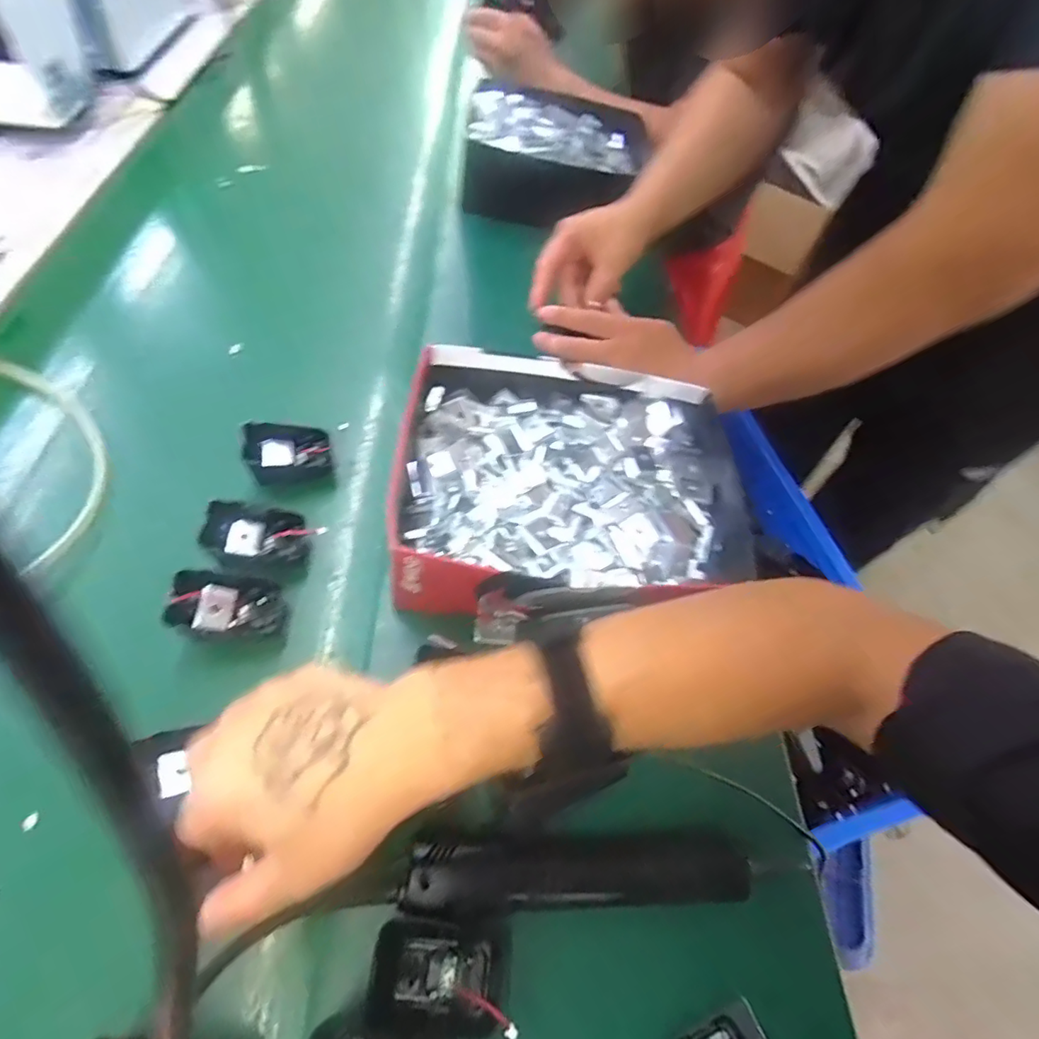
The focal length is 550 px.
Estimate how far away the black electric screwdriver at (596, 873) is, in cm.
30.9
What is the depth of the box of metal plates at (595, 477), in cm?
42.8
